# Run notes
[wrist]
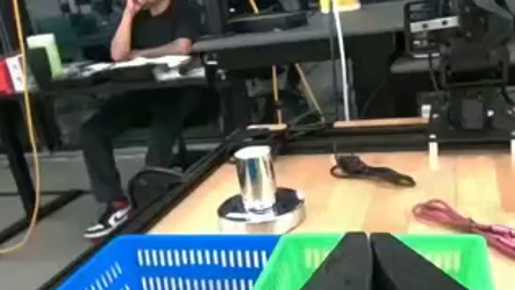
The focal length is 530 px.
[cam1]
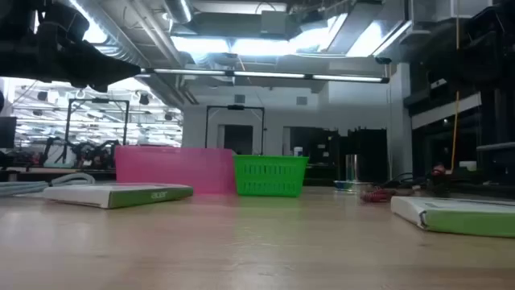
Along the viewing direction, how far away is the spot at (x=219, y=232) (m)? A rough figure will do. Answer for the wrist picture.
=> 0.6
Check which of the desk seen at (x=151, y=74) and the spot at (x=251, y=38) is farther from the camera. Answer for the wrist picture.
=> desk seen at (x=151, y=74)
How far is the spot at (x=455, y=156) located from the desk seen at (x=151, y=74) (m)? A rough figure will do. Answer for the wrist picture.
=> 1.9
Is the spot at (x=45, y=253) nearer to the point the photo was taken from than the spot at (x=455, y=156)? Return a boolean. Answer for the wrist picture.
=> false
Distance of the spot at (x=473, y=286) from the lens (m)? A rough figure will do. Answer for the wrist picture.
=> 0.4
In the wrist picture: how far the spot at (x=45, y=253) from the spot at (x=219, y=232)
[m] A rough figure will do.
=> 2.6
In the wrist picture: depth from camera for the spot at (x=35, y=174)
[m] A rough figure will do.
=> 3.2
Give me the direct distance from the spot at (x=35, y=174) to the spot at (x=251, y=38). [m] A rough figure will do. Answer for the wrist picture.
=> 2.4
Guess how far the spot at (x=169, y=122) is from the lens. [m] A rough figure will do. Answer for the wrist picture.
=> 2.6
